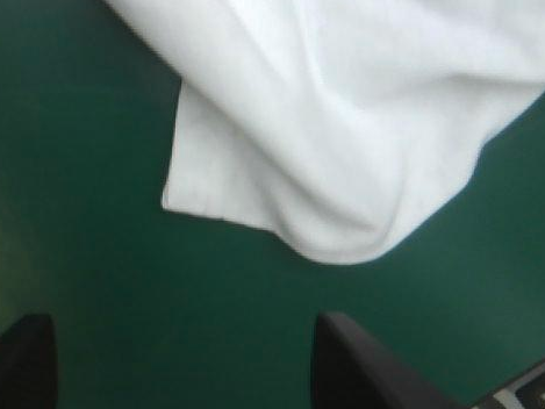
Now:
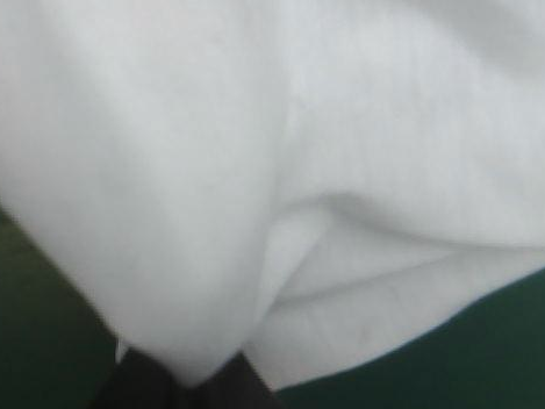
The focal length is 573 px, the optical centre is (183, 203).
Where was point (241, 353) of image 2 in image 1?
on the gripper
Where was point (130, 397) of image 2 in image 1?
on the gripper
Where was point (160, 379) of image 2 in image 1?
on the gripper
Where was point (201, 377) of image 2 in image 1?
on the gripper
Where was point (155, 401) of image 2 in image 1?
on the gripper
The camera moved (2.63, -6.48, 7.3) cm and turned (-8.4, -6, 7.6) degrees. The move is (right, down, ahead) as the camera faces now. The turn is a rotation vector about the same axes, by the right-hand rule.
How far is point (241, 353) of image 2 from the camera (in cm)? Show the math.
Same point in image 1: it moves with the camera, so can't triangulate
Depth ≈ 9.8 cm
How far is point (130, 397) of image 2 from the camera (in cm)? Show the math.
Same point in image 1: it moves with the camera, so can't triangulate
Depth ≈ 8.3 cm
